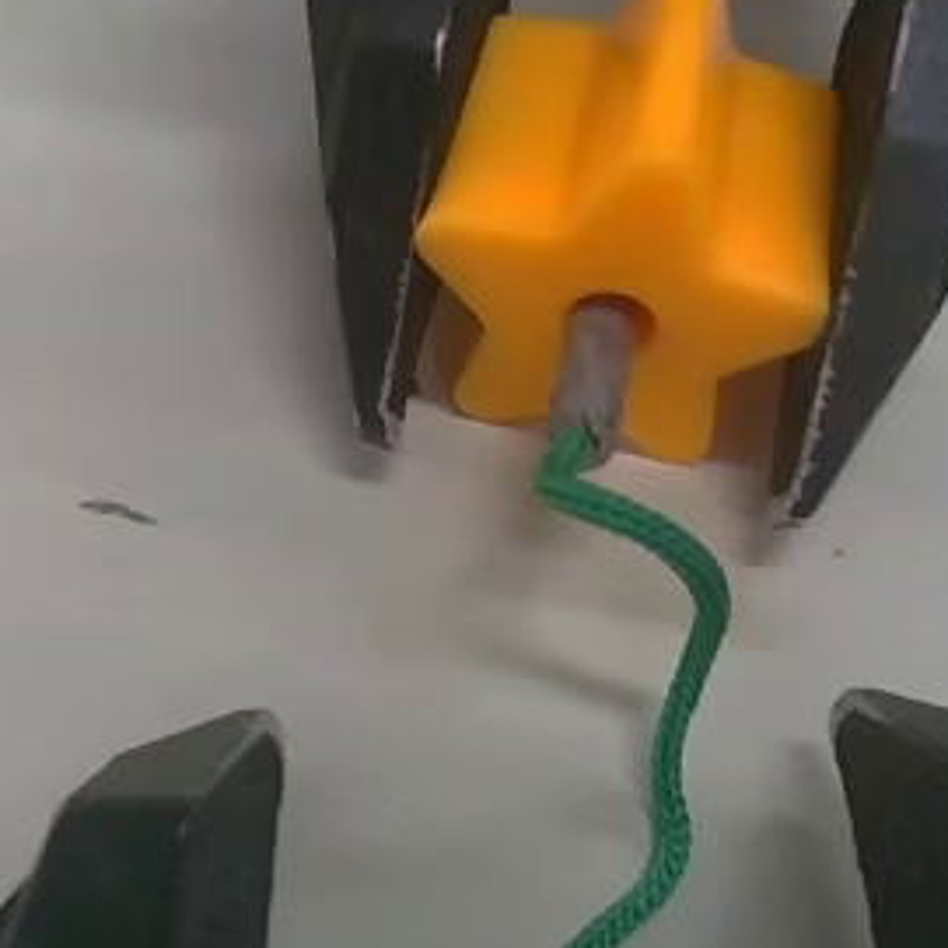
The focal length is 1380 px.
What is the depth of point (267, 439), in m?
0.122
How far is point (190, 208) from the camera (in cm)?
13.4
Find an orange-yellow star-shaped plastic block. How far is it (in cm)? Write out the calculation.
Pixel: (641, 166)
Edge pixels: (453, 152), (826, 232)
Size in the image = √((826 − 453)² + (232 − 152)²) = 381 px
Real size ≈ 3.0 cm
Distance from the camera = focal length × real size / size in the image = 1380 × 3.0 / 381 = 10.9 cm
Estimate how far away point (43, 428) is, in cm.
12.1
